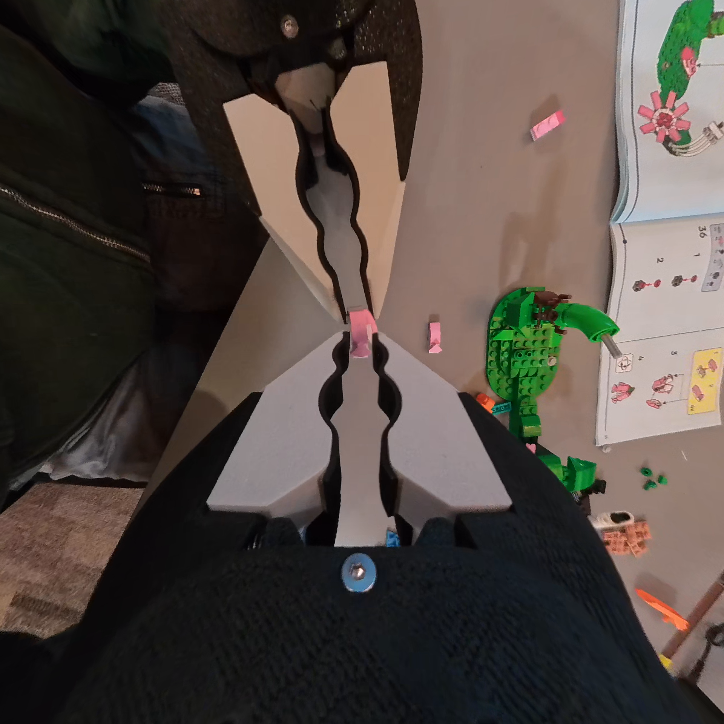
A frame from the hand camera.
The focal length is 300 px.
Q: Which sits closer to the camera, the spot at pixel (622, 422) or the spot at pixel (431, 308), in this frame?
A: spot at pixel (431, 308)
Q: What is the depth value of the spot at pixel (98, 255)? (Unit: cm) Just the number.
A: 19.5
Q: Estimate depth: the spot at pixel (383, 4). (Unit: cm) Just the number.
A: 10.8
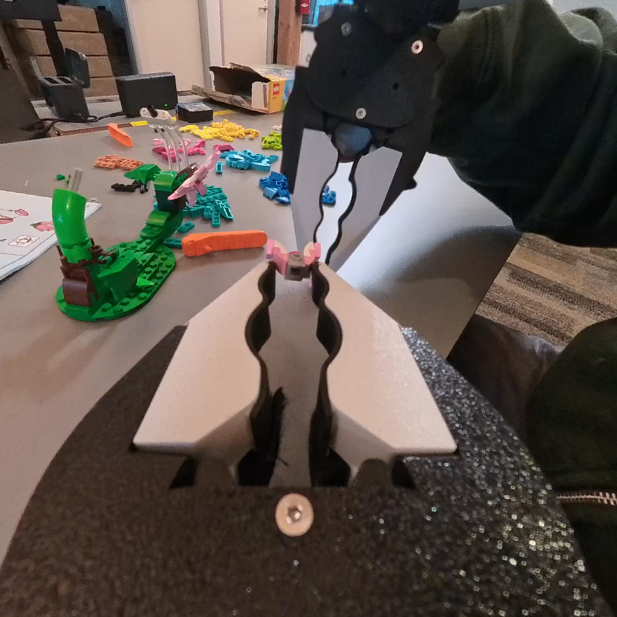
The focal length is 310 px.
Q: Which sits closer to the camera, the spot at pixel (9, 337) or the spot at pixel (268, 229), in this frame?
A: spot at pixel (9, 337)
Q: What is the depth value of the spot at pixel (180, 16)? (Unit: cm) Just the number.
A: 340.4
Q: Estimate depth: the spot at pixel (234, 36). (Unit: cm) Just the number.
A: 398.4
